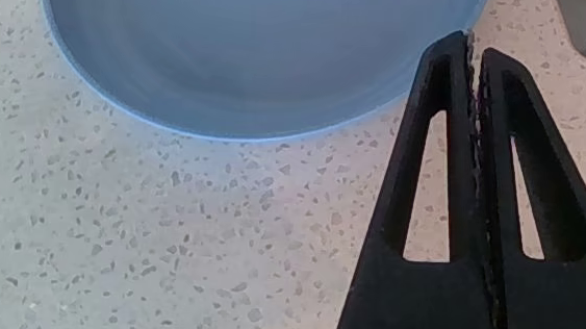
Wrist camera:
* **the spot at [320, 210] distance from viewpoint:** 0.272 m
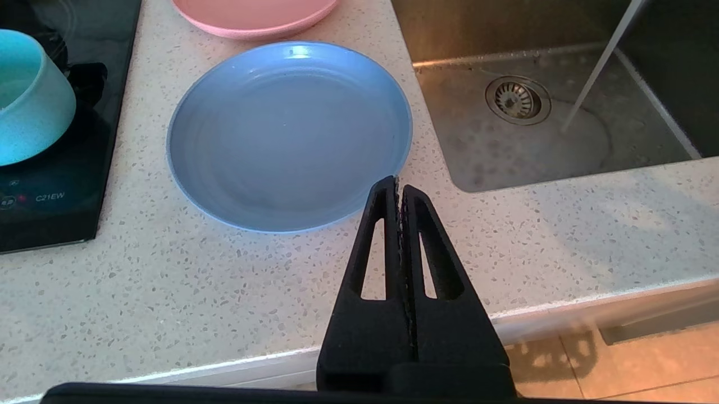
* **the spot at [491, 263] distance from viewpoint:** 0.274 m
